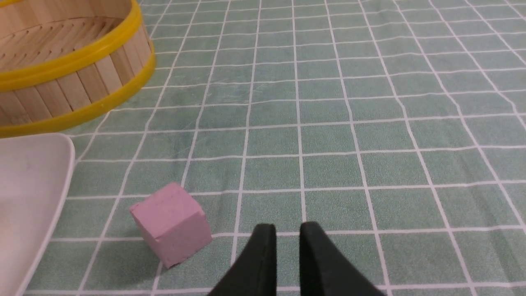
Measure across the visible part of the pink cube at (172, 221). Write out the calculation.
Physical size ≈ 4.7 cm
Endpoints: (154, 193), (192, 254)
Apparent size = sqrt((192 - 154)^2 + (254 - 193)^2) = 72 px
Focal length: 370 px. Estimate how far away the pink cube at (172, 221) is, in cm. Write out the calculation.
Distance from the camera = focal length * physical size / apparent size = 370 * 4.7 / 72 = 24.2 cm
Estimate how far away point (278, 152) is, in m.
0.318
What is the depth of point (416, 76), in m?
0.389
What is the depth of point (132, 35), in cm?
38.6
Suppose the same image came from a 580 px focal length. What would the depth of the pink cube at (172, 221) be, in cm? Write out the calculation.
Distance from the camera = focal length * physical size / apparent size = 580 * 4.7 / 72 = 37.9 cm
